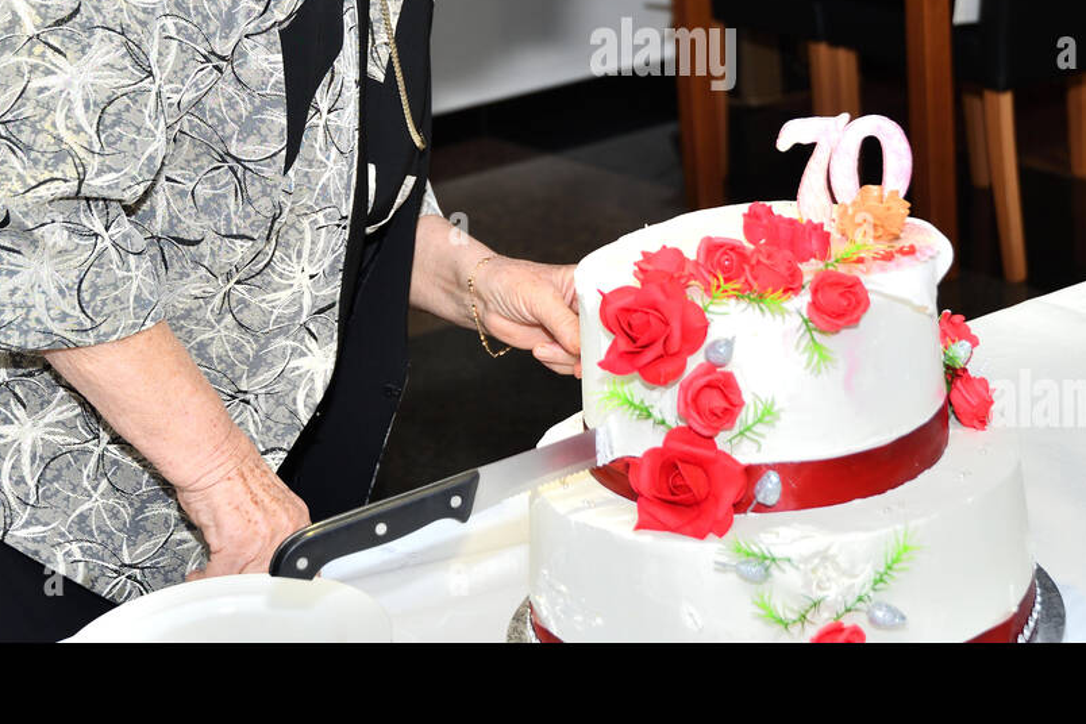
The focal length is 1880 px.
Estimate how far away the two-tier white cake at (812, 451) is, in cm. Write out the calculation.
Endpoints: (528, 508), (1025, 504)
Real span ≈ 26.9 cm
Apparent span = √((1025 - 528)² + (508 - 504)²) = 497 px
Depth = focal length × real span / apparent span = 1880 × 26.9 / 497 = 101.8 cm
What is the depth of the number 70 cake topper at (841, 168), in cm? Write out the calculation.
Endpoints: (776, 148), (911, 149)
Real span ≈ 8.4 cm
Apparent span = √((911 - 776)² + (149 - 148)²) = 135 px
Depth = focal length × real span / apparent span = 1880 × 8.4 / 135 = 117.0 cm
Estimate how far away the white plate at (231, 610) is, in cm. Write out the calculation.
Endpoints: (67, 639), (393, 639)
Real span ≈ 16.9 cm
Apparent span = 393 - 67 = 326 px
Depth = focal length × real span / apparent span = 1880 × 16.9 / 326 = 97.5 cm
